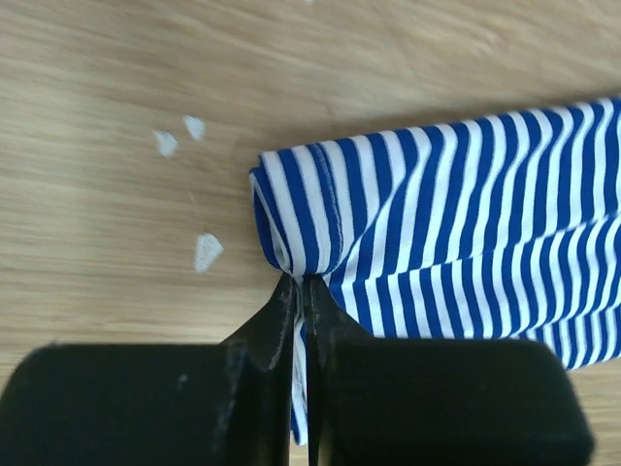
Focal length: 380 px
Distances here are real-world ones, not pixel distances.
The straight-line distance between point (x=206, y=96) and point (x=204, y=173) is 2.4 cm.
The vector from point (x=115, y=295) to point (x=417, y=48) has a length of 13.7 cm.
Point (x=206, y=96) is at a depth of 11.6 cm.
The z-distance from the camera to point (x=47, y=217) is 12.2 cm.
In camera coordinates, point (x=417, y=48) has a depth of 12.4 cm.
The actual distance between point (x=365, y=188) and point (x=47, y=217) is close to 10.5 cm.
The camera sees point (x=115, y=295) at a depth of 13.9 cm.
